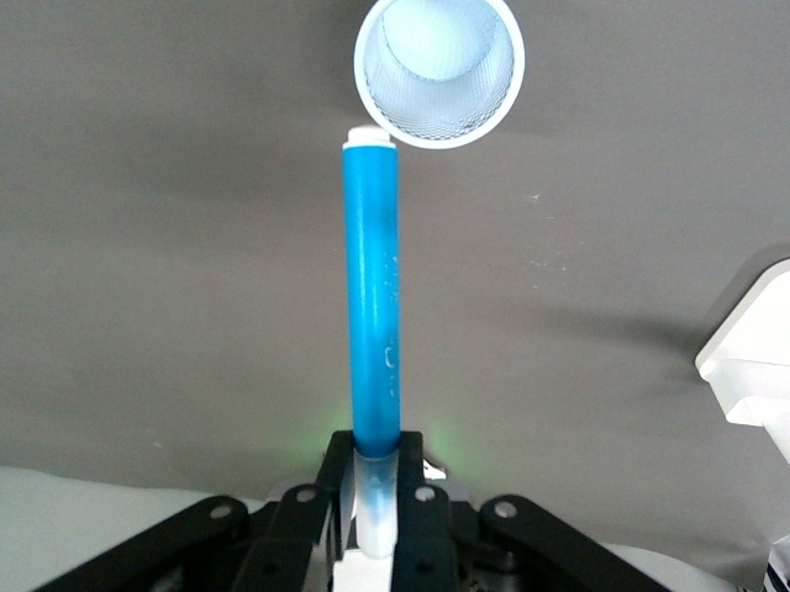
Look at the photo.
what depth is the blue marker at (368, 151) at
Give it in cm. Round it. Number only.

13

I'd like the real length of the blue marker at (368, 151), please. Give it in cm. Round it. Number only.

10

